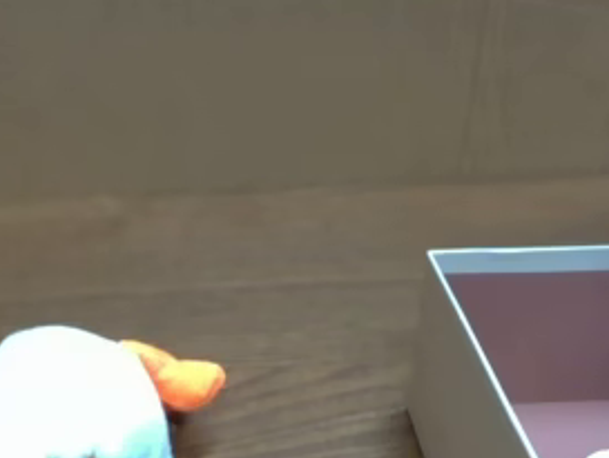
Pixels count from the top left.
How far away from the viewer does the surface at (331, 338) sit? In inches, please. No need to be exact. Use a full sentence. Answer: From where the picture was taken, the surface at (331, 338) is about 17 inches away.
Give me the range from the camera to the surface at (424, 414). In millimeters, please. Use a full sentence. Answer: Measured from the camera, the surface at (424, 414) is 341 millimeters away.
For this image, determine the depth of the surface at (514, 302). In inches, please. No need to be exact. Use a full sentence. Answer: The depth of the surface at (514, 302) is 14 inches.
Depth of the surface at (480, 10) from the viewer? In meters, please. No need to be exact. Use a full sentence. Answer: From the lens, the surface at (480, 10) is about 0.58 meters away.
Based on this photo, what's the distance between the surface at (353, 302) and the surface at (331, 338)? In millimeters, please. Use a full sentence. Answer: The 3D distance between the surface at (353, 302) and the surface at (331, 338) comes to 44 millimeters.
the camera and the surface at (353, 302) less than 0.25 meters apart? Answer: Nope.
